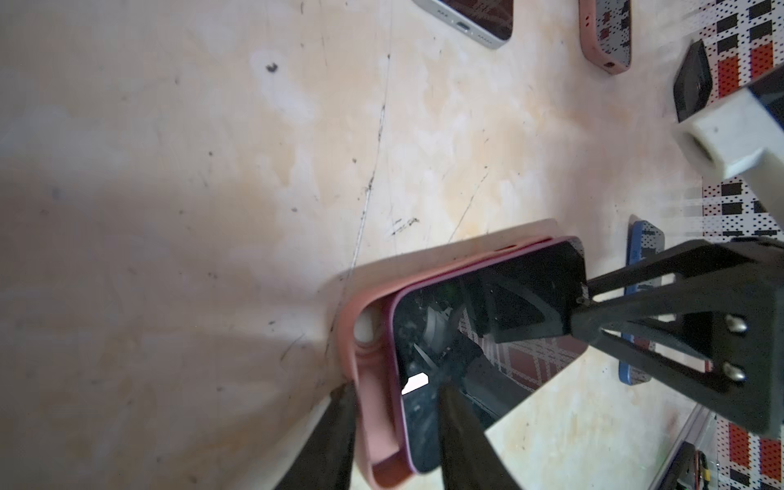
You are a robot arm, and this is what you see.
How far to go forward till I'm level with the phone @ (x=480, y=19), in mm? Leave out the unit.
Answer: 107
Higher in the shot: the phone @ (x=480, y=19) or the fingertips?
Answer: the phone @ (x=480, y=19)
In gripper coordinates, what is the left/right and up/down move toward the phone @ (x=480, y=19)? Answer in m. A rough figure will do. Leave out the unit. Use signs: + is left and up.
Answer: -0.04, 0.12
